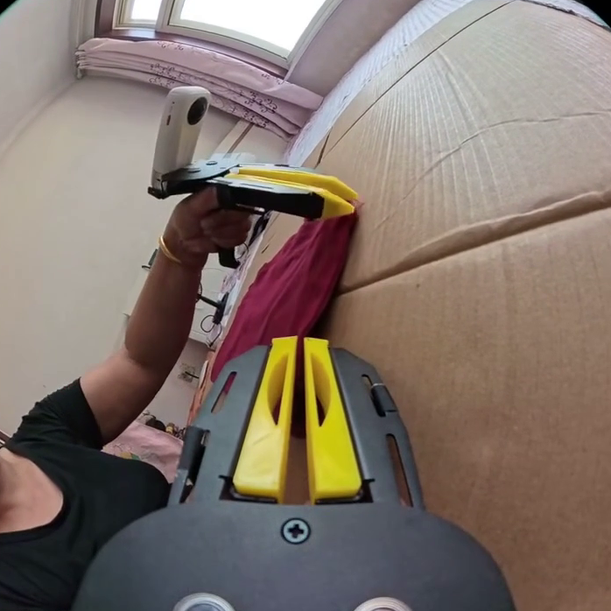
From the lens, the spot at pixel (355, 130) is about sixty-five centimetres away.
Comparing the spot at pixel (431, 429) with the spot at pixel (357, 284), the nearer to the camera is the spot at pixel (431, 429).
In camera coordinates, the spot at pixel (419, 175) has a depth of twenty-seven centimetres.
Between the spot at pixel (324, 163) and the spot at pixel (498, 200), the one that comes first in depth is the spot at pixel (498, 200).
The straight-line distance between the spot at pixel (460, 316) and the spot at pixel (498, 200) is ten centimetres.
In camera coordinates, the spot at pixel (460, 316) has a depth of fifteen centimetres.
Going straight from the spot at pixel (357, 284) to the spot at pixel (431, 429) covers nineteen centimetres.
